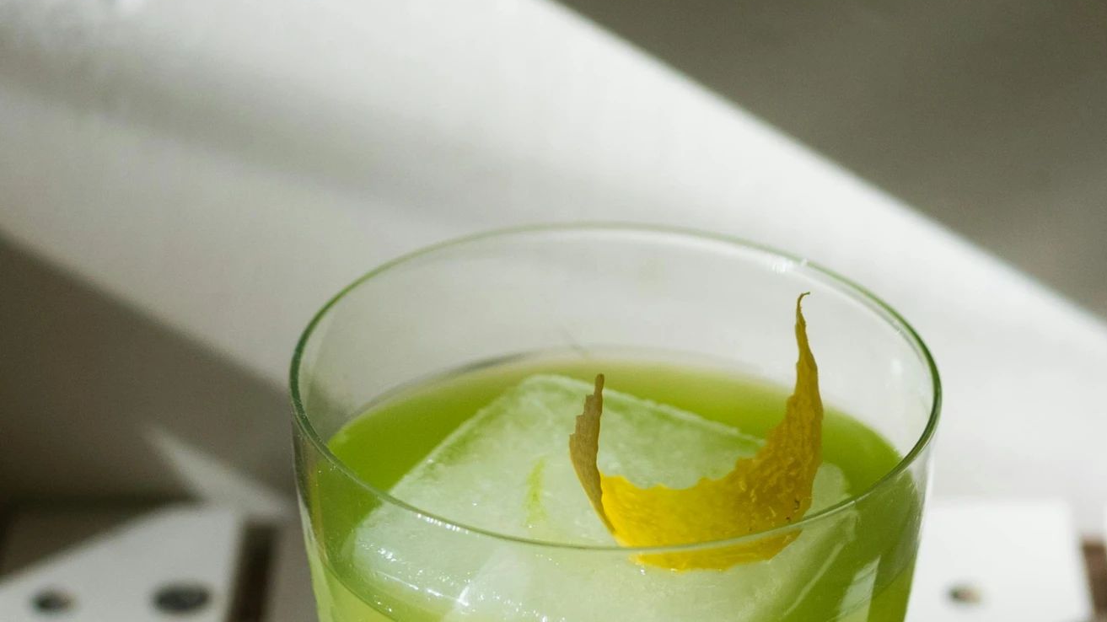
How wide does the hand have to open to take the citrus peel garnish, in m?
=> 0.031
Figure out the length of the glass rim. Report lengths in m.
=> 0.094
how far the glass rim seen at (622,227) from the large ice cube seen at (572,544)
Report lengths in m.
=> 0.079
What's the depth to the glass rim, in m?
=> 0.392
